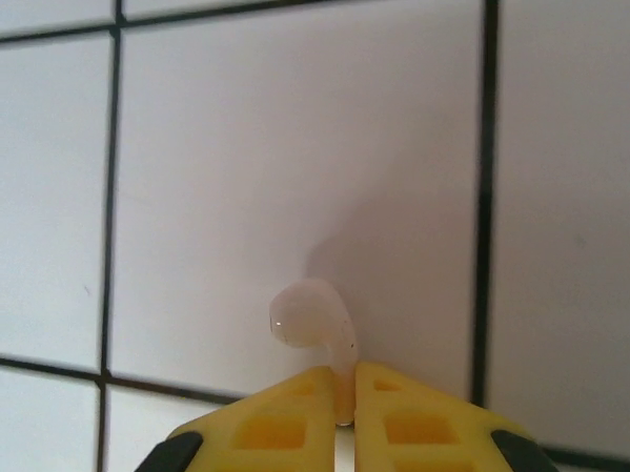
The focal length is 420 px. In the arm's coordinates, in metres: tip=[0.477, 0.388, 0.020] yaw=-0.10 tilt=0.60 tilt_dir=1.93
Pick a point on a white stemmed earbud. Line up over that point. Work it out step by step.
White stemmed earbud: at (309, 315)
Where the gripper would land: (348, 386)
Error right in the image ≈ -0.008 m
Error up in the image ≈ 0.016 m
Image right, in the arm's axes = (cos(yaw), sin(yaw)) = (cos(-0.10), sin(-0.10)) = (0.995, -0.100)
Image up, in the arm's axes = (-sin(yaw), cos(yaw)) = (0.100, 0.995)
Move = error right × image right + error up × image up = -0.008 × (0.995, -0.100) + 0.016 × (0.100, 0.995) = (-0.006, 0.017) m
Goal = tip + move = (0.477, 0.388) + (-0.006, 0.017) = (0.471, 0.405) m
Length of the move = √((-0.006)² + 0.017²) = 0.018 m
Lined up to begin with (within 0.02 m)? 0.018 < 0.02, so yes
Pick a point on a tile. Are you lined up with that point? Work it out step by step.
Tile: at (55, 95)
Where the gripper would land: (348, 386)
Error right in the image ≈ -0.086 m
Error up in the image ≈ 0.079 m
Image right, in the arm's axes = (cos(yaw), sin(yaw)) = (cos(-0.10), sin(-0.10)) = (0.995, -0.100)
Image up, in the arm's axes = (-sin(yaw), cos(yaw)) = (0.100, 0.995)
Move = error right × image right + error up × image up = -0.086 × (0.995, -0.100) + 0.079 × (0.100, 0.995) = (-0.078, 0.087) m
Goal = tip + move = (0.477, 0.388) + (-0.078, 0.087) = (0.399, 0.475) m
Length of the move = √((-0.078)² + 0.087²) = 0.117 m
Lined up (within 0.02 m)? 0.117 ≥ 0.02, so no
